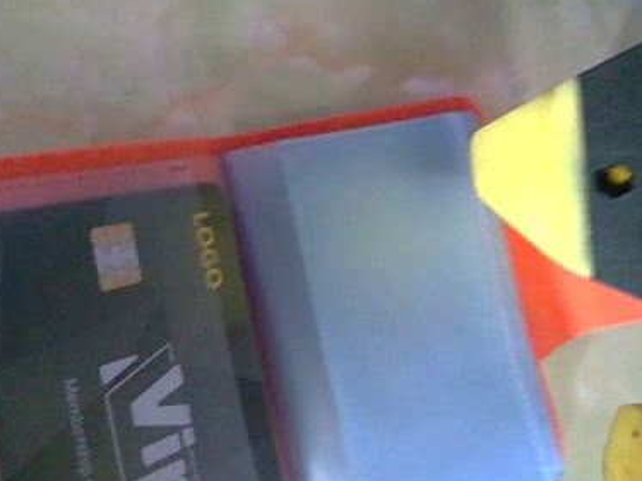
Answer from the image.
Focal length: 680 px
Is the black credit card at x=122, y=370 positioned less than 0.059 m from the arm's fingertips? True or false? true
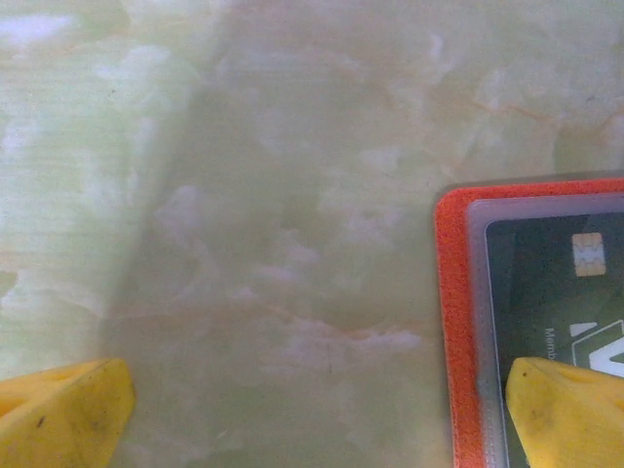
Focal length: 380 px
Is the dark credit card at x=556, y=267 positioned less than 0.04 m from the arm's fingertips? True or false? false
